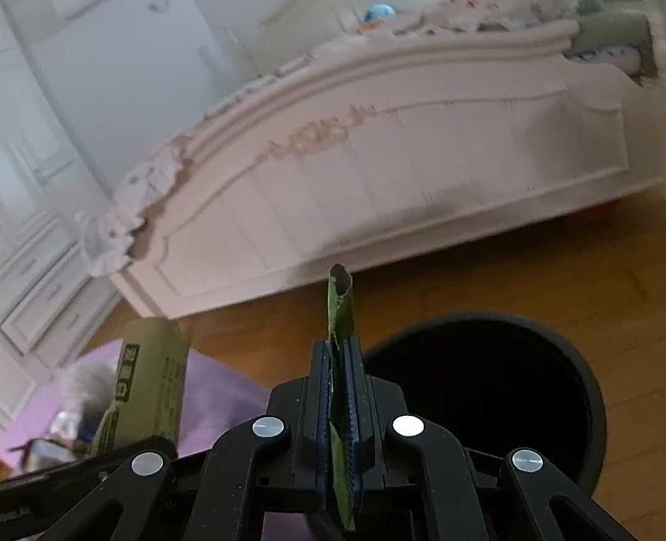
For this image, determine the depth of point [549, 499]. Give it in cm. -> 5.4 centimeters
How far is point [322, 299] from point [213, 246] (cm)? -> 42.0 centimeters
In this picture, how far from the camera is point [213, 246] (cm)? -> 114.5 centimeters
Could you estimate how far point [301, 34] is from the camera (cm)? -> 244.1 centimeters
